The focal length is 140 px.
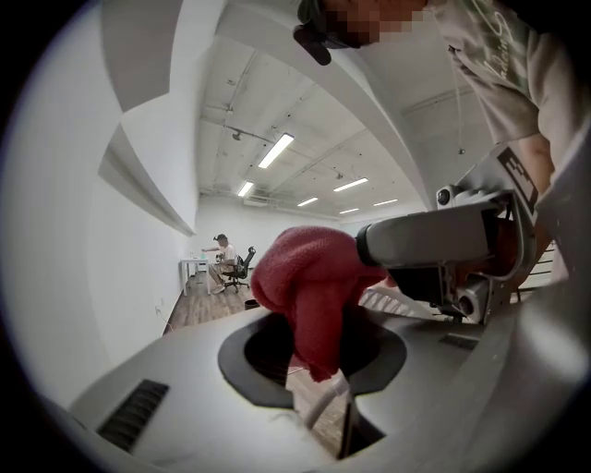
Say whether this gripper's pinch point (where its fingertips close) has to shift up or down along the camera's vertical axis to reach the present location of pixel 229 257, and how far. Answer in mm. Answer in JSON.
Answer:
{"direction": "down", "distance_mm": 504}

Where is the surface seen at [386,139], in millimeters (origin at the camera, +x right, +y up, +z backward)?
(845, 1004, -1230)

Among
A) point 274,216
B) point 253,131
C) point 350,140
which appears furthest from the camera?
point 274,216

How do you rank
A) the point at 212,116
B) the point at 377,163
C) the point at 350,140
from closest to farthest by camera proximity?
the point at 212,116, the point at 350,140, the point at 377,163

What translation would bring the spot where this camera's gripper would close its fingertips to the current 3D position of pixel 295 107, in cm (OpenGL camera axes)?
(-21.4, 212.1, -175.4)

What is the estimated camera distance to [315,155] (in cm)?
332.2

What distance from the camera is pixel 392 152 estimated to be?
1454mm

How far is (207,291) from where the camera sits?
8.188 ft

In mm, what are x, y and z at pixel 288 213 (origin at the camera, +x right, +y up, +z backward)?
(-855, 776, -6009)

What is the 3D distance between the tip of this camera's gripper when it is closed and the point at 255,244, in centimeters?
531.1

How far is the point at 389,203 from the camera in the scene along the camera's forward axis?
18.484 ft

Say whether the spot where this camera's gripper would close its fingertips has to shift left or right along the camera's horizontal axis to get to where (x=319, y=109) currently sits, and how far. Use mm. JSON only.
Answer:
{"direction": "right", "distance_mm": 176}

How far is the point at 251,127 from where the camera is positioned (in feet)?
7.11

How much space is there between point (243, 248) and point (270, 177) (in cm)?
263.9

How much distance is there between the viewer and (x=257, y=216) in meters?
5.17

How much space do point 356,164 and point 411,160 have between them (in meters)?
2.43

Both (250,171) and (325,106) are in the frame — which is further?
(250,171)

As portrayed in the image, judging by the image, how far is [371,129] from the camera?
1125 mm

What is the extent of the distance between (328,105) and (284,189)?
3.53 meters

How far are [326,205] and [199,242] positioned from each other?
506.0cm

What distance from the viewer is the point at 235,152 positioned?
2839 millimetres

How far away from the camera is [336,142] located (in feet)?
9.38

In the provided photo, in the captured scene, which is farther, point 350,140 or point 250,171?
point 250,171

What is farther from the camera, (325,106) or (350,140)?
(350,140)

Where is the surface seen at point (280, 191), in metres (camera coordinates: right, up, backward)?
(-1.085, 1.554, -5.240)

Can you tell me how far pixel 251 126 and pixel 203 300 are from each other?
3.33 meters

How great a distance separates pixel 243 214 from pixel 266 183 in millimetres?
1461
